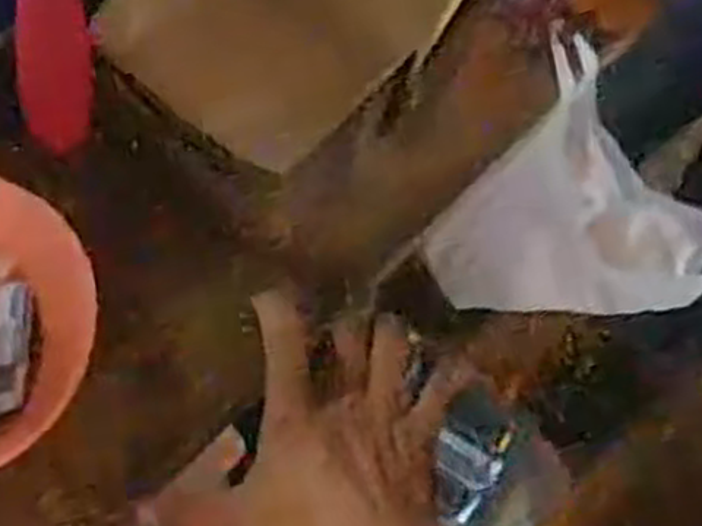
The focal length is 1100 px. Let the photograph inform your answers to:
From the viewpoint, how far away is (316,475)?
53.7 centimetres

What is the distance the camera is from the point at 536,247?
808mm

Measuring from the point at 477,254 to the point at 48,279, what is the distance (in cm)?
37.6

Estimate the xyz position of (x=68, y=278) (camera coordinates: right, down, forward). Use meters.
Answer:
(-0.152, 0.009, 0.583)

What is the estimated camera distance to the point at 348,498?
52.7 cm

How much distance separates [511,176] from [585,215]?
0.186ft

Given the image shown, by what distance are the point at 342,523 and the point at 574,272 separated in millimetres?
344

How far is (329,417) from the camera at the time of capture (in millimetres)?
546

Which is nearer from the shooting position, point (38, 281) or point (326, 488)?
point (326, 488)

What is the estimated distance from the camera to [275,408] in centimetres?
55.5

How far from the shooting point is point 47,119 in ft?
1.671

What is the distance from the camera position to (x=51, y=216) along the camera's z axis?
22.94 inches

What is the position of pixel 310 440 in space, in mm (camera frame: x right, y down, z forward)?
(-20, 86, 544)

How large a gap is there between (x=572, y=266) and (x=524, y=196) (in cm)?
6.1

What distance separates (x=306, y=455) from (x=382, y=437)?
1.48 inches

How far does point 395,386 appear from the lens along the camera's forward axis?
0.571 metres

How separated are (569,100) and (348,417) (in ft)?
0.961

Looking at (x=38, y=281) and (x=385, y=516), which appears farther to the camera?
(x=38, y=281)

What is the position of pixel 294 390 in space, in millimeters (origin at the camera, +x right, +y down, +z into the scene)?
(-28, 63, 551)

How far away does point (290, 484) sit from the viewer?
54.1 centimetres
